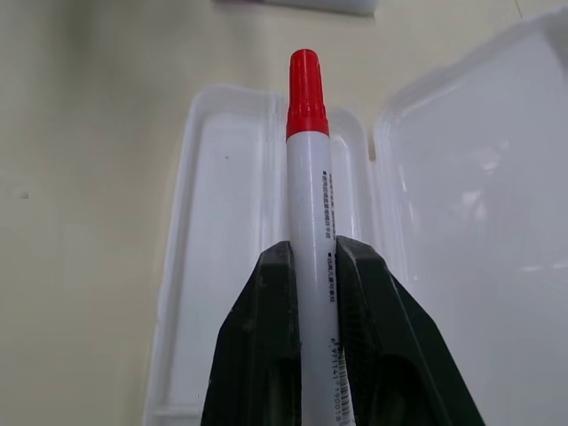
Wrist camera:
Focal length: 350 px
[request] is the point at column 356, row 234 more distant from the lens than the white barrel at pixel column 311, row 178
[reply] yes
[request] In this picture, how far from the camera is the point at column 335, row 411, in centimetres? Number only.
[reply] 7.7
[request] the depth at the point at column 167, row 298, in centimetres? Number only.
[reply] 14.2
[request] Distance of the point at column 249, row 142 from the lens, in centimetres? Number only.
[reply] 18.0
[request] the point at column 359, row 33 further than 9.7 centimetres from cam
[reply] yes
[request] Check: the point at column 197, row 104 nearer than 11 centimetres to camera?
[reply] no
